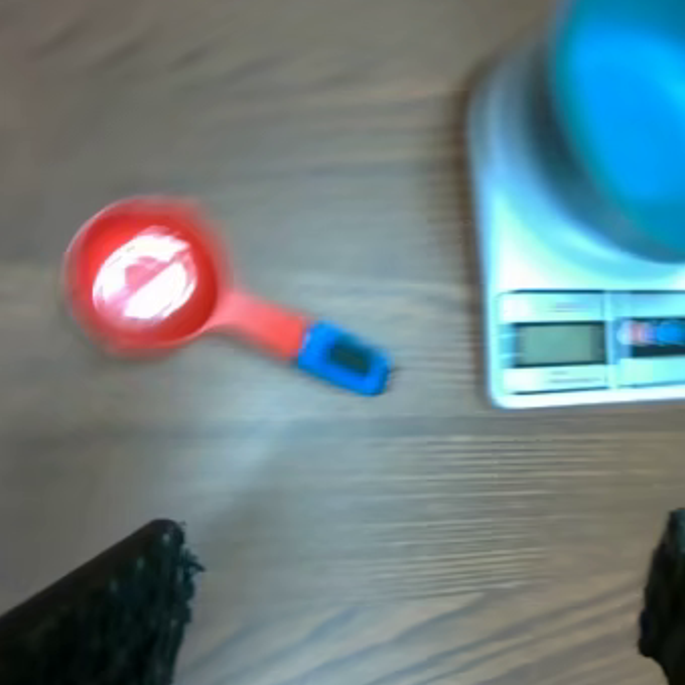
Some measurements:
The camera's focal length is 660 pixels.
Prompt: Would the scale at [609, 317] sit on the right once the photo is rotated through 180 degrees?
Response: no

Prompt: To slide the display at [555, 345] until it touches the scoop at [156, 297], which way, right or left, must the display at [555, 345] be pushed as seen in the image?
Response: left

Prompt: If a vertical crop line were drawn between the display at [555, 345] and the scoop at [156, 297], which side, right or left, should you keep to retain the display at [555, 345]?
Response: right

